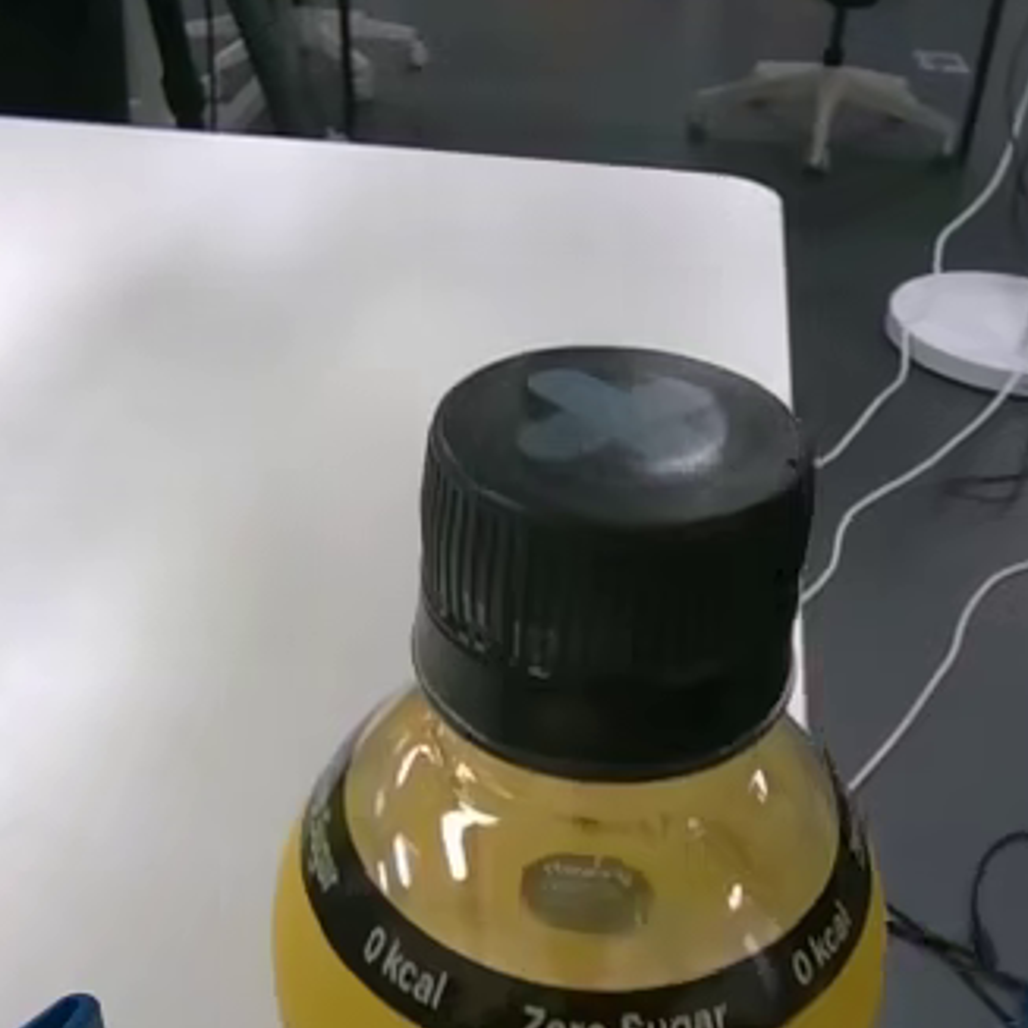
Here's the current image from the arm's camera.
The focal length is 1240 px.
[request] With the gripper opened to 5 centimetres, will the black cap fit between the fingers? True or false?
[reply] True
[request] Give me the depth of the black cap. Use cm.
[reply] 8.6 centimetres
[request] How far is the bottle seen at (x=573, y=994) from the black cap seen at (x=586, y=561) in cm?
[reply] 3.7 centimetres
